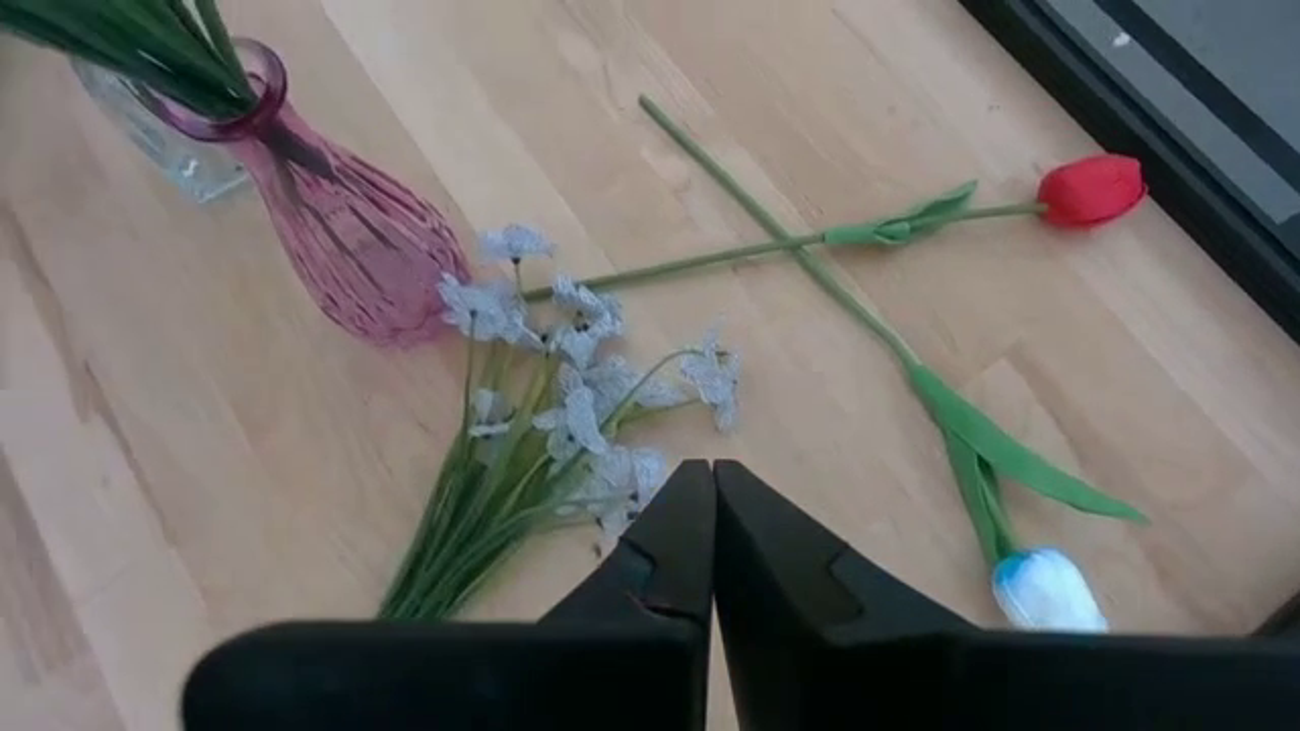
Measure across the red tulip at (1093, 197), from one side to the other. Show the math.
Real size ~ 3.2 cm
Opposite edges: (1084, 158), (1100, 223)
Size in the image = sqrt((1100 - 1084)**2 + (223 - 158)**2) = 67 px
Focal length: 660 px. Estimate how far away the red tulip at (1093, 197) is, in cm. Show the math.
Depth = focal length * real size / size in the image = 660 * 3.2 / 67 = 31.5 cm
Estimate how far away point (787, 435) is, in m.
0.303
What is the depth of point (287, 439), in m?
0.301
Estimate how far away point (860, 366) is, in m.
0.312
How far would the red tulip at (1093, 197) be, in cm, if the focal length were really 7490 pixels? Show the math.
Depth = focal length * real size / size in the image = 7490 * 3.2 / 67 = 357.7 cm
